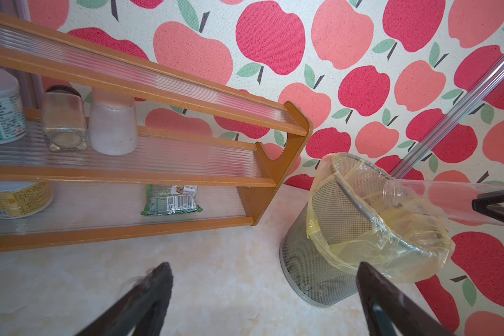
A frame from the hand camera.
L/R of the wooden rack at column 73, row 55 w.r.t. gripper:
Left.
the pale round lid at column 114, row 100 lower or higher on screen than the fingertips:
Higher.
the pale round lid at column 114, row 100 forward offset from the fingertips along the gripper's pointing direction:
215 millimetres.
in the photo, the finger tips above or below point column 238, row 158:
Below.
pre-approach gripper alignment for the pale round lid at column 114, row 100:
Left: 214 millimetres / up: 43 millimetres.
